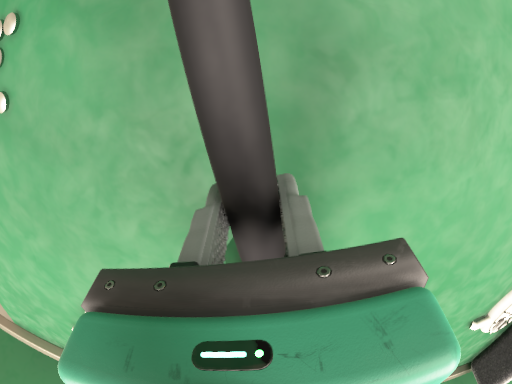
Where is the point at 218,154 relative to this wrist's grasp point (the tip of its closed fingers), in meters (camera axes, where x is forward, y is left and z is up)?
(-0.055, 0.015, 0.016)

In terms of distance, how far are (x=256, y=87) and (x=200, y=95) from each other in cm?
2.2

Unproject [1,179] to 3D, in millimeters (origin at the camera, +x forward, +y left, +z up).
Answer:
(227, 350, 17)

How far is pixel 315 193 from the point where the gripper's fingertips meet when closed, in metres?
0.090

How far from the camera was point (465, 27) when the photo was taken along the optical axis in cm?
14.7

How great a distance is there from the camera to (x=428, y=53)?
0.545ft

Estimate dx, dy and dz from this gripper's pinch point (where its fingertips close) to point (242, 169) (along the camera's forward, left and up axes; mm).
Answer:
(-53, 4, 10)

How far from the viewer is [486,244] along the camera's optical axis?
27.6cm

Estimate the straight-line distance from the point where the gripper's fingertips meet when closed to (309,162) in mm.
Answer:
77

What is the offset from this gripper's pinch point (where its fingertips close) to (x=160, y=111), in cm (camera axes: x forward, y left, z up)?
(3.3, 7.9, 6.7)

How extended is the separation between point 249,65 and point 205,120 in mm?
29

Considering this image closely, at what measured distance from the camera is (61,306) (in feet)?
1.174

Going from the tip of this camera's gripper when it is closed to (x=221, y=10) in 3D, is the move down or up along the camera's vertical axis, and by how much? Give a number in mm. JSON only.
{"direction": "up", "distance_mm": 62}

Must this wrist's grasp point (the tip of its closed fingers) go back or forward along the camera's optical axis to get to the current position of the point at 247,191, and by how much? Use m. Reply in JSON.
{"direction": "back", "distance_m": 0.045}

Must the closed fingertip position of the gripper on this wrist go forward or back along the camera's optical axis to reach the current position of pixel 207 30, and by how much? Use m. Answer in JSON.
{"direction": "back", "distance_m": 0.089}

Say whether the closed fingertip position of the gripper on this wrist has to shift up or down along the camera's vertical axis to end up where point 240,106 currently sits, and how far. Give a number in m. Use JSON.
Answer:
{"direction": "up", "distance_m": 0.033}

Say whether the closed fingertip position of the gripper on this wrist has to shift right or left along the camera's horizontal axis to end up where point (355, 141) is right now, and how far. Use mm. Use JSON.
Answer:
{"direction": "right", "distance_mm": 89}

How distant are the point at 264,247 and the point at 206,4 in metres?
0.124

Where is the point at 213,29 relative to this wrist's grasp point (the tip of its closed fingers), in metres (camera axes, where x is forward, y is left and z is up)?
(-0.089, 0.013, 0.056)

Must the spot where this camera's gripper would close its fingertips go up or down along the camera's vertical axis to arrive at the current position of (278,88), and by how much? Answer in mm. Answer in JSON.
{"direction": "up", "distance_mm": 81}
